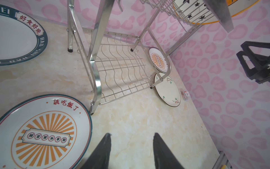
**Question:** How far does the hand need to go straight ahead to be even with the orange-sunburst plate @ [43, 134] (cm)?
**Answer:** roughly 8.6cm

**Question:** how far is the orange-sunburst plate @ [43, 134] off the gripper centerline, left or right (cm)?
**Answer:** 20.0cm to the left

